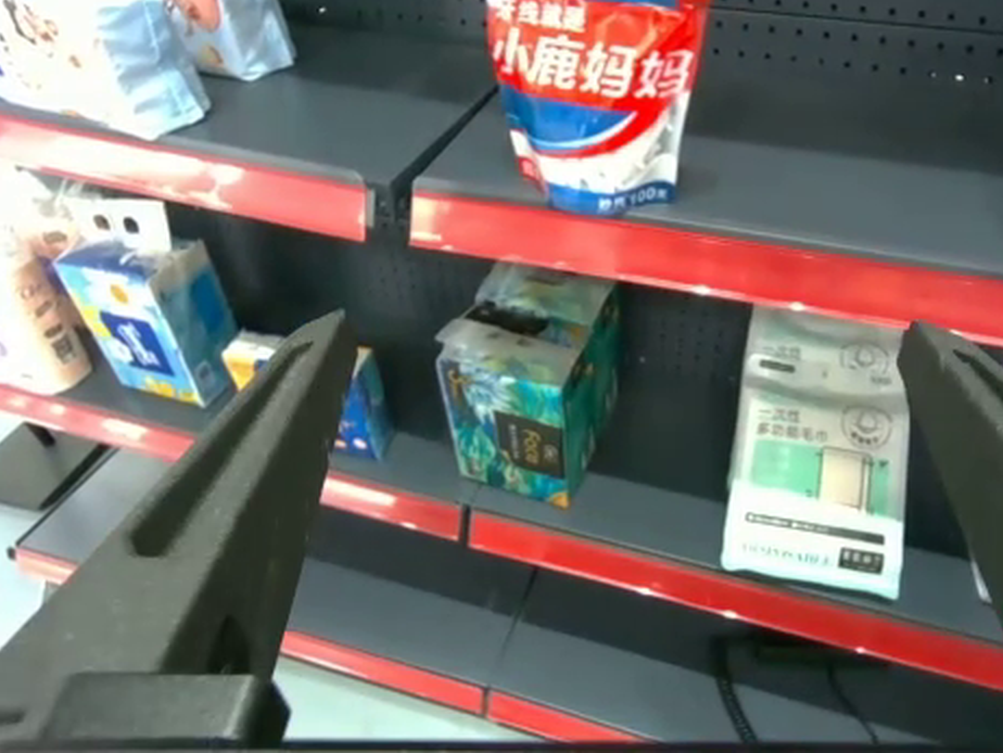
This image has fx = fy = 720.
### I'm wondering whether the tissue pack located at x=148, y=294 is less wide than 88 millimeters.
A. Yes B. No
B

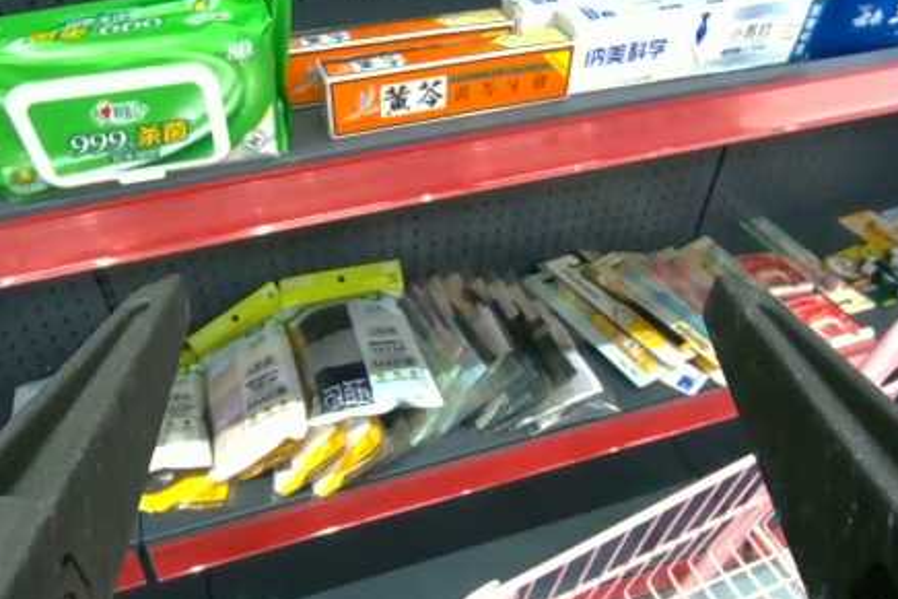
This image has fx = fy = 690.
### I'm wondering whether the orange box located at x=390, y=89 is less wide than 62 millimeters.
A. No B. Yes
B

